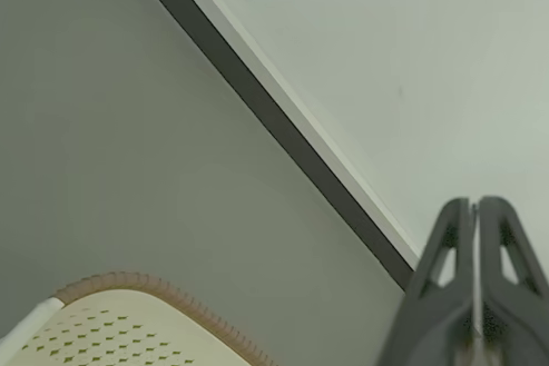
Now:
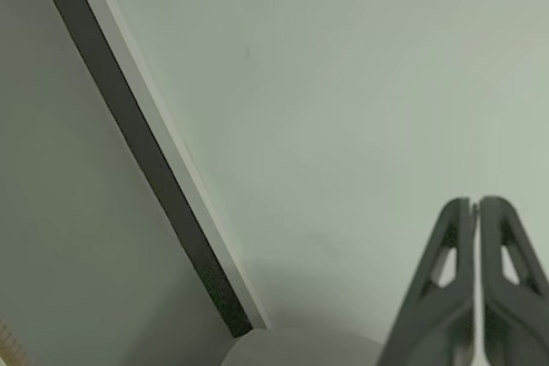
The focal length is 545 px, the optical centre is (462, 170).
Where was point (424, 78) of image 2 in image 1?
out of view
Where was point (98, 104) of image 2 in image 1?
[295, 172]
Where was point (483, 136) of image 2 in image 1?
out of view
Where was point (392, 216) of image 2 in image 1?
out of view
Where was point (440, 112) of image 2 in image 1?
out of view
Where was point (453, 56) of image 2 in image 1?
out of view
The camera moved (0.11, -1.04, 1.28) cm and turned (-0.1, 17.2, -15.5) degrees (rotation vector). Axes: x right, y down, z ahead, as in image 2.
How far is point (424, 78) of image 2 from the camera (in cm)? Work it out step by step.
Same point in image 1: out of view, so can't triangulate
Estimated depth ≈ 62.9 cm
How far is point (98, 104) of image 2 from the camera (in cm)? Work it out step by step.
Same point in image 1: (295, 172)
Lens distortion: too large to triangulate
Estimated depth ≈ 65.1 cm
